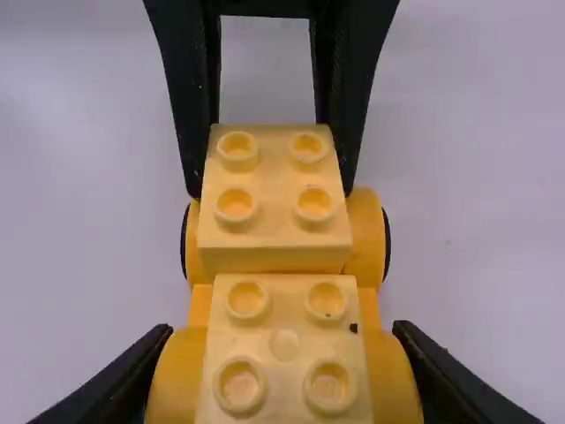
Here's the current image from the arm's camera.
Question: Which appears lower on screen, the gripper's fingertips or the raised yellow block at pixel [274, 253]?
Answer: the gripper's fingertips

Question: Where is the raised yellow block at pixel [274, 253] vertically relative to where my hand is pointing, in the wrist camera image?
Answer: up by 1.3 in

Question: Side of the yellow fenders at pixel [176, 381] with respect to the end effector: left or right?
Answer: left

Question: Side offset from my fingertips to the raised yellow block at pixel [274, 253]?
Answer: left by 0.1 in

